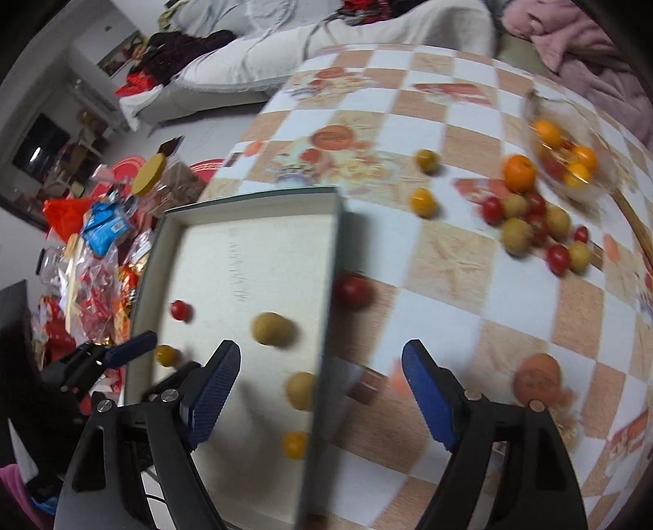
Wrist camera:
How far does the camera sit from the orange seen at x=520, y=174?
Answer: 0.144 m
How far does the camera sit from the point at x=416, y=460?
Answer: 0.135 m
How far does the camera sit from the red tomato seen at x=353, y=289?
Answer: 0.171 m
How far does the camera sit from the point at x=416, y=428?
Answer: 0.143 m
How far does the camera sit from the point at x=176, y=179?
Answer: 0.440 m
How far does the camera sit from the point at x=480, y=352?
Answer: 0.144 m
